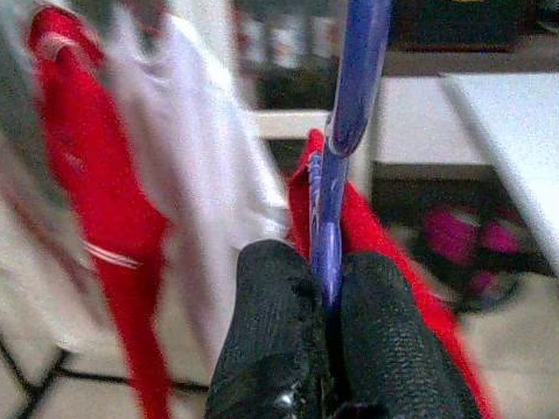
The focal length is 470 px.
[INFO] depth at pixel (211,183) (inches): 20.9
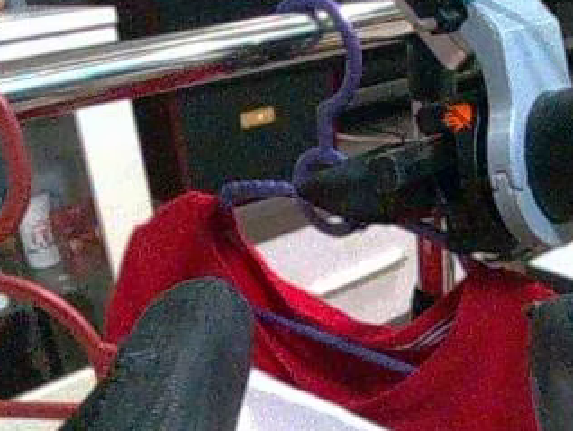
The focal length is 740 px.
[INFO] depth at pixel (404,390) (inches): 12.3
